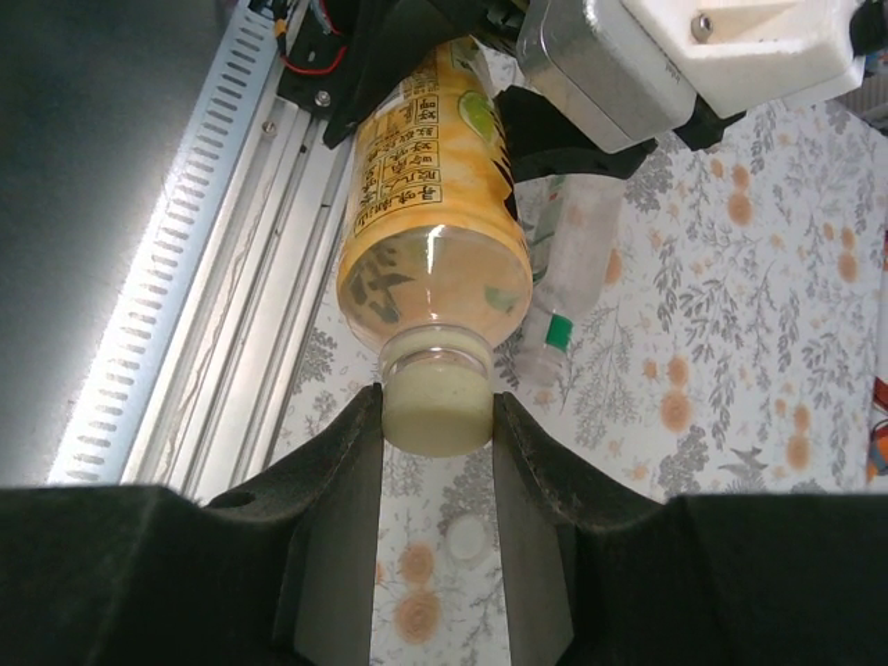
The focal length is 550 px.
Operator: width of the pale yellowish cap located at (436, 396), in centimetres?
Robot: Around 3 cm across.
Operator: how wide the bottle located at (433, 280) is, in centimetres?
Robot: The bottle located at (433, 280): about 6 cm.
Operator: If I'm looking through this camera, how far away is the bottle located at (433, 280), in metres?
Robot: Roughly 0.15 m from the viewpoint.
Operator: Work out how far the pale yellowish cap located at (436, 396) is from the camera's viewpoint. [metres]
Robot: 0.14 m.
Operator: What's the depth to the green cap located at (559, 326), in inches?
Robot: Around 18 in.
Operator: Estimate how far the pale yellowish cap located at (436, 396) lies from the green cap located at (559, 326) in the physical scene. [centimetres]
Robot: roughly 34 cm
